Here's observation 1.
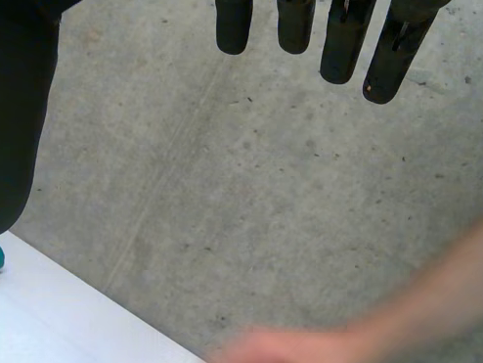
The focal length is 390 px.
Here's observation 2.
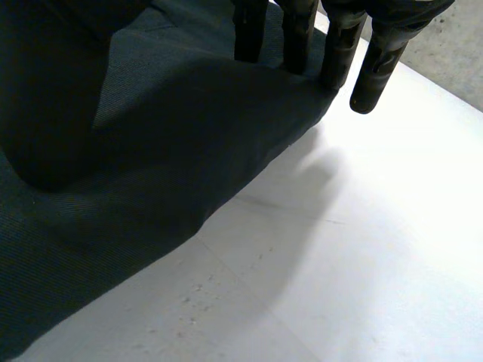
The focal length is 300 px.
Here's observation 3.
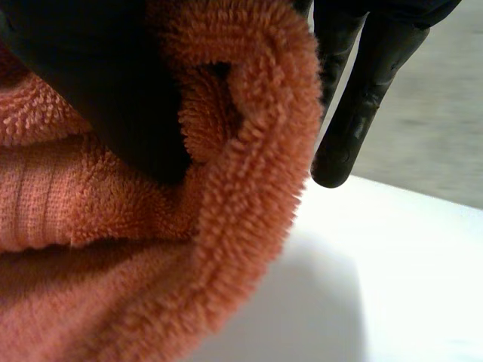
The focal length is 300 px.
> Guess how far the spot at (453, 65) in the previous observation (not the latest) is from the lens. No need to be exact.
0.48 m
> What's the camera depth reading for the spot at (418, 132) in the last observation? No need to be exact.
0.47 m
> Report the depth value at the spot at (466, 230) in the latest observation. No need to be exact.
0.35 m
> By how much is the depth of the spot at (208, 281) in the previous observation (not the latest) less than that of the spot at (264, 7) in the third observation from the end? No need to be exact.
0.55 m
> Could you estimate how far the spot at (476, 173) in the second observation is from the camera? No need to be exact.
0.29 m
